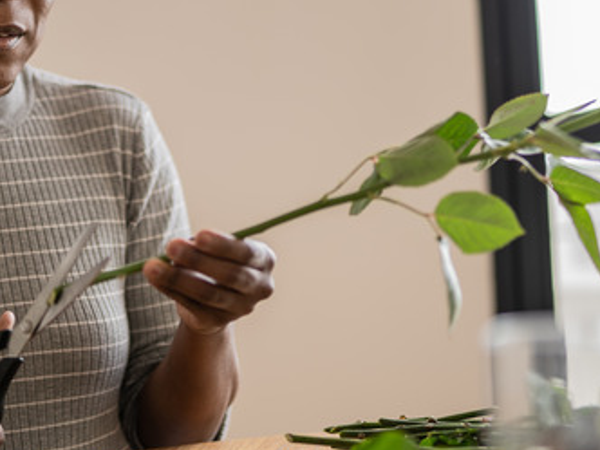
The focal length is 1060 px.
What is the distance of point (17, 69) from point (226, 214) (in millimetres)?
1155

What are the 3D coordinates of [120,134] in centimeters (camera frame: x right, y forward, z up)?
(-23, 132, 11)

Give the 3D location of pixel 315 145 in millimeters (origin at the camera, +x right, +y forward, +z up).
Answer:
(31, 2224, 167)

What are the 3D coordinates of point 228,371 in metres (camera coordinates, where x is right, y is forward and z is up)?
(-0.08, 1.22, -0.17)

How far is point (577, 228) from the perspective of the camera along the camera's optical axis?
84cm

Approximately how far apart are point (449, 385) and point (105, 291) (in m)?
1.03

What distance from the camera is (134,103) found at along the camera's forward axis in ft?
4.48

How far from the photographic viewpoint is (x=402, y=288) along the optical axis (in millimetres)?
2136

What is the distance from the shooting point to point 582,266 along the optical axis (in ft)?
7.57

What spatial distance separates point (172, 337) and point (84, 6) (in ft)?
4.70

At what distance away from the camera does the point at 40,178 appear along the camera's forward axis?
1.27 metres

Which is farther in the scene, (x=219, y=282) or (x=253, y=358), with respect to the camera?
(x=253, y=358)

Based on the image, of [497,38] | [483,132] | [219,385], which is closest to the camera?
[483,132]

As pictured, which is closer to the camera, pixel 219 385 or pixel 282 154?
pixel 219 385

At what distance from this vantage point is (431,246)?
6.98 feet

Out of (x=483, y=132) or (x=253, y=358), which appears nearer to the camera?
(x=483, y=132)

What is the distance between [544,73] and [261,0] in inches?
24.1

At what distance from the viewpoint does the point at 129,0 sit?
2453 mm

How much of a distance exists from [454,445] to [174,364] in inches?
15.7

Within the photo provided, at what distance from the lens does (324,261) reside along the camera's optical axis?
87.1 inches

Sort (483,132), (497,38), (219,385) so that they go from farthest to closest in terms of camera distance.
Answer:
1. (497,38)
2. (219,385)
3. (483,132)

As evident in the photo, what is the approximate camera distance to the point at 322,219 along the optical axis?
87.3 inches

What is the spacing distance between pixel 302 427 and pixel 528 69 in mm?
857
